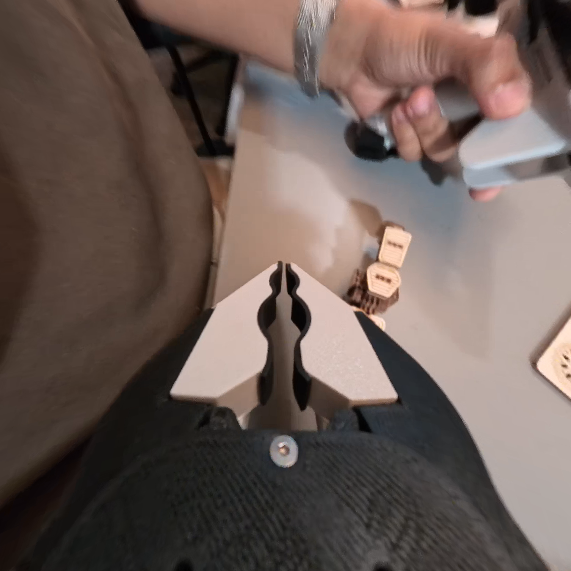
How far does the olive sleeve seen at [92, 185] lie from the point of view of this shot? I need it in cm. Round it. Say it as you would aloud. Fourteen centimetres
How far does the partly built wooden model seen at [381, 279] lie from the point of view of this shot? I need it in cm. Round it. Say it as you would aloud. Fourteen centimetres
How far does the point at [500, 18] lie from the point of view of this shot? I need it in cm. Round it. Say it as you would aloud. Fifteen centimetres
